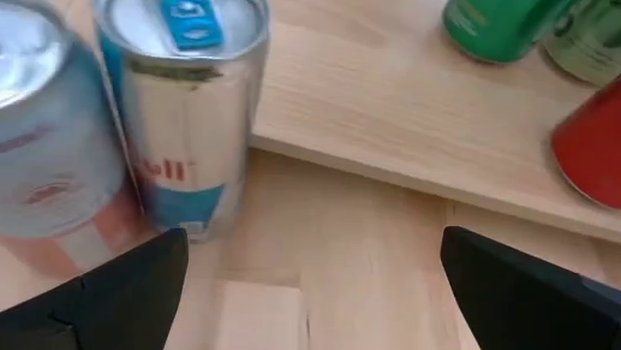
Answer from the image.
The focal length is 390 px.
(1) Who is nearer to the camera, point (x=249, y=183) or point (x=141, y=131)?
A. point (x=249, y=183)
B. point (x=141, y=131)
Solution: B. point (x=141, y=131)
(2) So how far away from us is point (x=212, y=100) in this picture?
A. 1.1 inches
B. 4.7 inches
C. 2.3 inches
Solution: B. 4.7 inches
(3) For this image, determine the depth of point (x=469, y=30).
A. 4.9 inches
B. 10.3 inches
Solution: B. 10.3 inches
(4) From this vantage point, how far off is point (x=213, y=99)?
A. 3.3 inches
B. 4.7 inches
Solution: B. 4.7 inches
